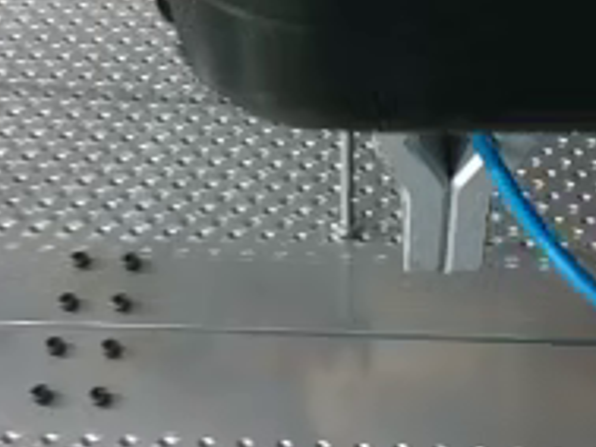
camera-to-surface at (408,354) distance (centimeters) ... 53.4
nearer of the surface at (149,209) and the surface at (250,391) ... surface at (250,391)
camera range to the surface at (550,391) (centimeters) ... 51.5
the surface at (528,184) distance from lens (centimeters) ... 61.4
